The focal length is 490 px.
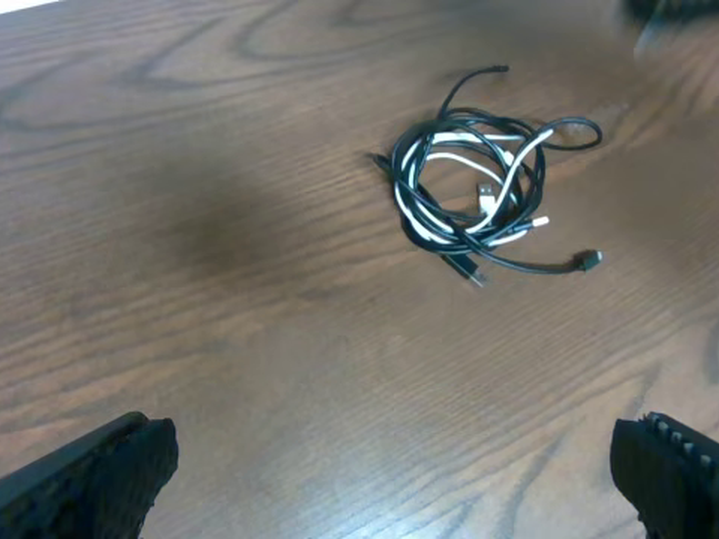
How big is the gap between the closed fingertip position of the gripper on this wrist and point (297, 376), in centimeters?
27.4

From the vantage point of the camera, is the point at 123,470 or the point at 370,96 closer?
the point at 123,470

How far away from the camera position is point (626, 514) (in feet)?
1.15

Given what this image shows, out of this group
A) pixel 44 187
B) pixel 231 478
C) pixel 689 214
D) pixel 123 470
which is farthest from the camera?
pixel 689 214

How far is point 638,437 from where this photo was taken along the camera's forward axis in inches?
3.24

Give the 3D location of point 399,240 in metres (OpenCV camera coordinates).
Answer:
(0.034, -0.024, 0.406)

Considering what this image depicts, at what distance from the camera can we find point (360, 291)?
388 mm

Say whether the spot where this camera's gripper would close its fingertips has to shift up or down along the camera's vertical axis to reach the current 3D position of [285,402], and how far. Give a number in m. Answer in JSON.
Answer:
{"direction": "down", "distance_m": 0.061}

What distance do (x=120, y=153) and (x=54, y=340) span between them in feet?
0.51

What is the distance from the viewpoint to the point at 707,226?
447mm

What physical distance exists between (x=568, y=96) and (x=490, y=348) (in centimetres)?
28.3

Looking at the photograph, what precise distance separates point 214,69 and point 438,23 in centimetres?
22.9

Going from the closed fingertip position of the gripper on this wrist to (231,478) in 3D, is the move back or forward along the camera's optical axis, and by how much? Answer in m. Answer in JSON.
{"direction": "forward", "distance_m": 0.239}

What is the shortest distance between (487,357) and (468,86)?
0.27m

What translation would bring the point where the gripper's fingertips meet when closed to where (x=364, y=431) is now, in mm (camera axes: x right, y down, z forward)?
(-2, 84, 257)

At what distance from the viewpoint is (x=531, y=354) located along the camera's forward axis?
385 millimetres

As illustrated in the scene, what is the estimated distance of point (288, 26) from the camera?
47.1 centimetres

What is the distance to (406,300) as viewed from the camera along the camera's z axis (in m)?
0.39

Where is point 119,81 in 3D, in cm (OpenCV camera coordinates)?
(-20.4, -16.0, 42.9)

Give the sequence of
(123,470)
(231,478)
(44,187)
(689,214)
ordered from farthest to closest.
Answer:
(689,214) > (44,187) > (231,478) > (123,470)

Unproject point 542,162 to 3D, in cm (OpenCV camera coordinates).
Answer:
(17.3, -10.1, 44.6)

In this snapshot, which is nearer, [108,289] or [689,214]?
[108,289]

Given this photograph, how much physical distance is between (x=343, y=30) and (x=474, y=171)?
0.629 ft

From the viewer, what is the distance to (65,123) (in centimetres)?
41.0

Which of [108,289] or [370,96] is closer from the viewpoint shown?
[108,289]

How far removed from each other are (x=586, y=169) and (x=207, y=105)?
0.35m

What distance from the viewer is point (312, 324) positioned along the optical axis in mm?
375
